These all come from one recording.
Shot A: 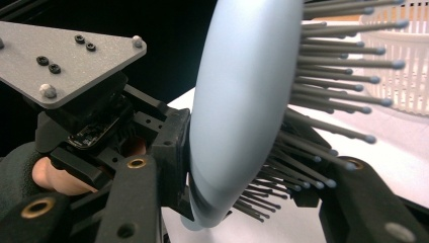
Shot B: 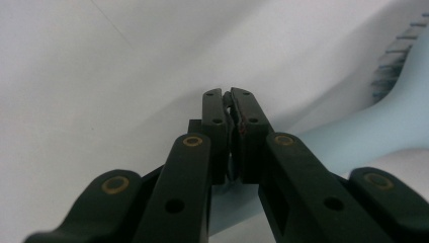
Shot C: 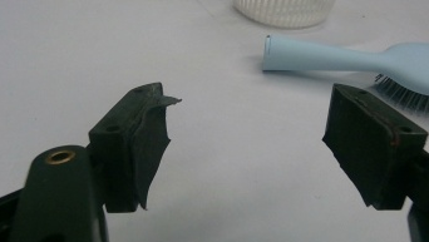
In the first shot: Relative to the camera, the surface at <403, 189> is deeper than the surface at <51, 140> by 52 millimeters.
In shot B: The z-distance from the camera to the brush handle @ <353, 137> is 97 millimeters.
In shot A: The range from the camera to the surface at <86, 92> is 122 millimeters.
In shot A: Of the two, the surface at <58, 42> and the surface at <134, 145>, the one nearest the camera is the surface at <58, 42>.
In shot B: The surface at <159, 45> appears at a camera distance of 113 millimeters.
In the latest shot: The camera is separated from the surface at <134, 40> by 264 millimeters.
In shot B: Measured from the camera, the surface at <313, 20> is 112 millimeters away.
